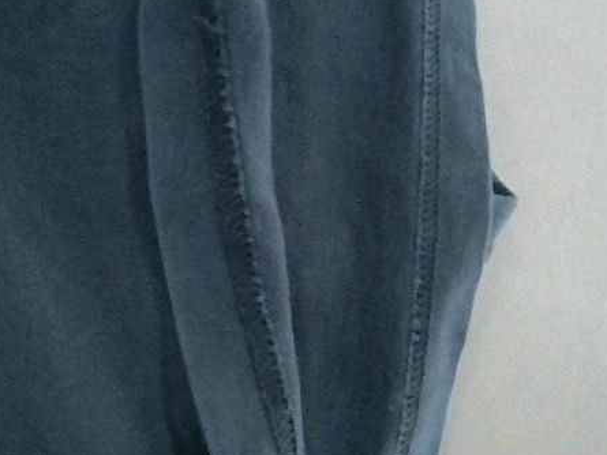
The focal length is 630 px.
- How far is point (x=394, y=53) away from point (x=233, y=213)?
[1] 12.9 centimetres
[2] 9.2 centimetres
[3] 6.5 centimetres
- [3]
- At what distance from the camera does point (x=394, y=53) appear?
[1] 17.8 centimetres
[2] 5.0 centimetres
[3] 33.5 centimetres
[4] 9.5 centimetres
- [1]
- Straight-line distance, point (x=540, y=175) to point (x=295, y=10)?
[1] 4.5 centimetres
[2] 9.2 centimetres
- [2]
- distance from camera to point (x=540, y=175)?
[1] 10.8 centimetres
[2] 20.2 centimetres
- [2]
